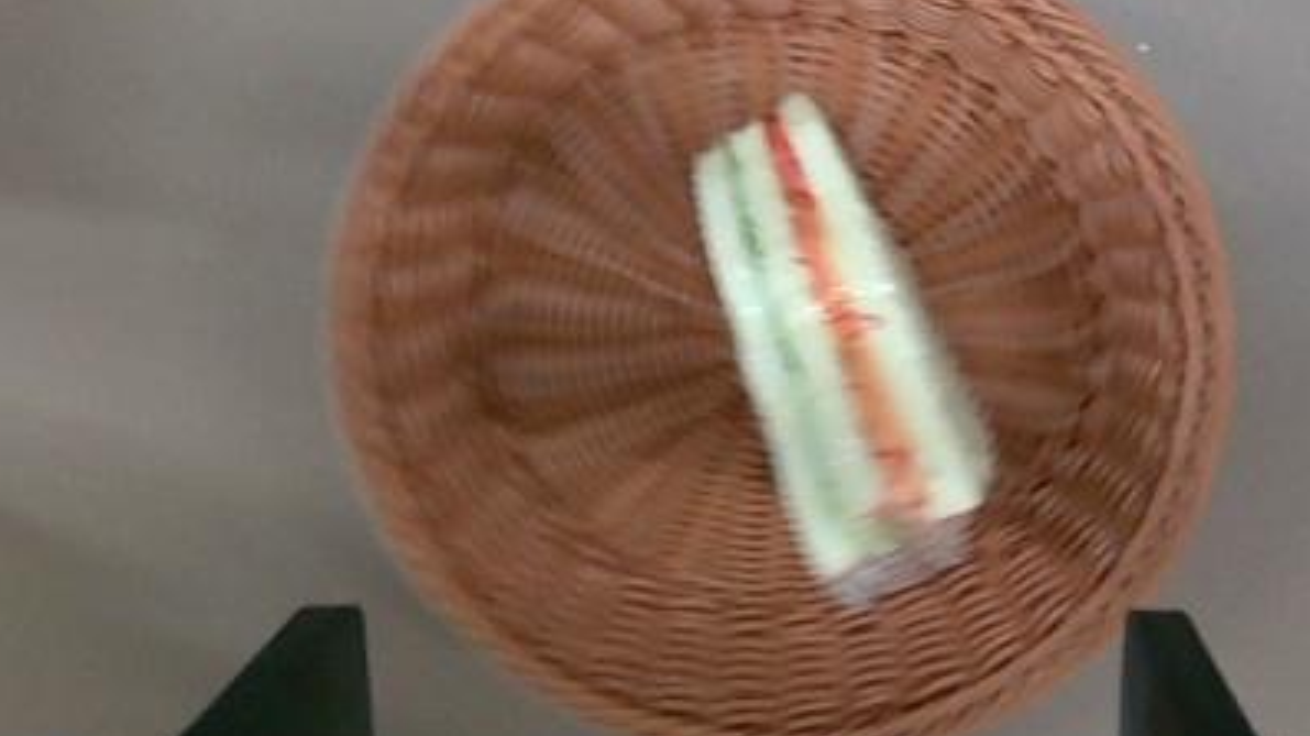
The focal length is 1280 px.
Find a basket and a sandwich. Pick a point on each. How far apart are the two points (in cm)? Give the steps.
Basket: pixel (496, 404), depth ≈ 46.5 cm
Sandwich: pixel (843, 351), depth ≈ 36.8 cm
Gap across the image ≈ 13.0 cm
Depth gap = 46.5 − 36.8 = 9.7 cm
Distance = √(gap across the image² + depth gap²) = √(13.0² + 9.7²) = 16.2 cm
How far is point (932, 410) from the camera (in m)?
0.358
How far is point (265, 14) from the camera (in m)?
0.454
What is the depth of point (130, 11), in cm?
45.5
